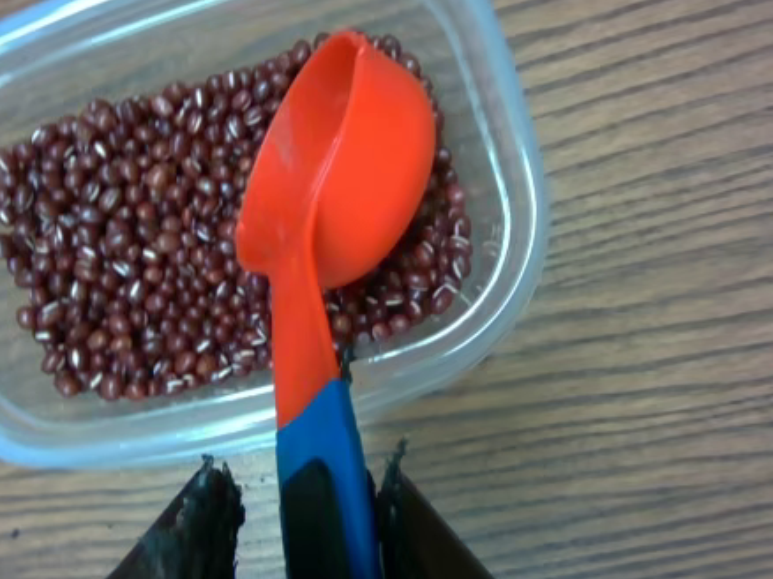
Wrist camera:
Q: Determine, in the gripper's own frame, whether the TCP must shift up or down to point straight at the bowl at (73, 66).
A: Up.
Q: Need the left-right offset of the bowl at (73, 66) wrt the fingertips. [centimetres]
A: Left 6.8 centimetres.
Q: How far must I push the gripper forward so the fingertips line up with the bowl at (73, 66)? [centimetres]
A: 10.0 centimetres.
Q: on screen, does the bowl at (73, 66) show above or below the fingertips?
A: Above.
